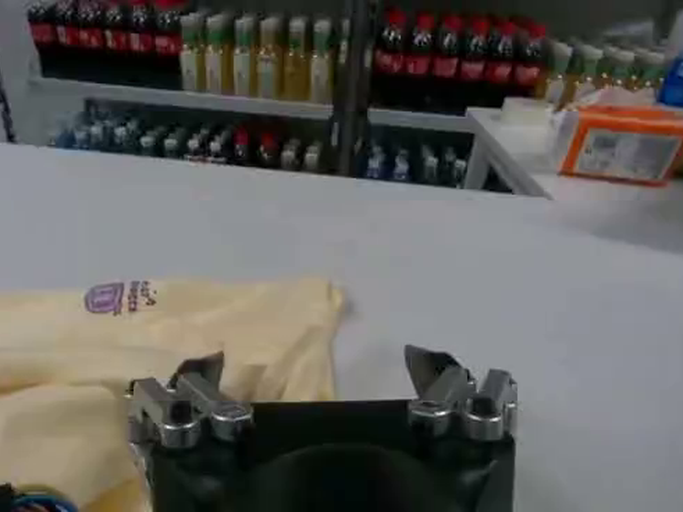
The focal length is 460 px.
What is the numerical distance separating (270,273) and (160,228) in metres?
0.129

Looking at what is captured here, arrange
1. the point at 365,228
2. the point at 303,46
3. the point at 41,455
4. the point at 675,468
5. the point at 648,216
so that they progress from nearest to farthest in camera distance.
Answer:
the point at 41,455 < the point at 675,468 < the point at 365,228 < the point at 648,216 < the point at 303,46

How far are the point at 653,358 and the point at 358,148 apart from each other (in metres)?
1.005

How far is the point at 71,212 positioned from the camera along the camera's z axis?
0.435m

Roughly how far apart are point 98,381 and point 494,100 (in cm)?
125.5

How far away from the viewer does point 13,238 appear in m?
0.382

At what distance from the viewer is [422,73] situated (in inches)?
48.74

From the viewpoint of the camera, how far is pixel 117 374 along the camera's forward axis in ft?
0.863

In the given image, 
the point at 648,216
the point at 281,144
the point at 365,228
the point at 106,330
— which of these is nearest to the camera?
the point at 106,330

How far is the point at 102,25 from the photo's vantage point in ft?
3.972

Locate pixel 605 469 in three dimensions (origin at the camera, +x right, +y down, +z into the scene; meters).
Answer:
(0.141, 0.114, 0.254)

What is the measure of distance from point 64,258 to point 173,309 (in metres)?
0.121

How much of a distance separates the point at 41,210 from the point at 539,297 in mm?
470

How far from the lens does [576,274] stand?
44.0cm

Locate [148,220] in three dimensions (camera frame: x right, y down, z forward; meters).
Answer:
(-0.190, -0.035, 0.438)

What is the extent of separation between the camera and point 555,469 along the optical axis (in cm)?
24.9

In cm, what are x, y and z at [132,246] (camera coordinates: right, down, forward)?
(-18.5, -0.8, 39.4)

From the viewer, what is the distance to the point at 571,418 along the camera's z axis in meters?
0.283

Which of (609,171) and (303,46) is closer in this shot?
(609,171)

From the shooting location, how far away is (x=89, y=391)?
0.788 feet

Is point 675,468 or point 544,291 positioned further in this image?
point 544,291

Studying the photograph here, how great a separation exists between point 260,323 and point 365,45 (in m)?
0.965

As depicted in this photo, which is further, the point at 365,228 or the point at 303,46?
the point at 303,46
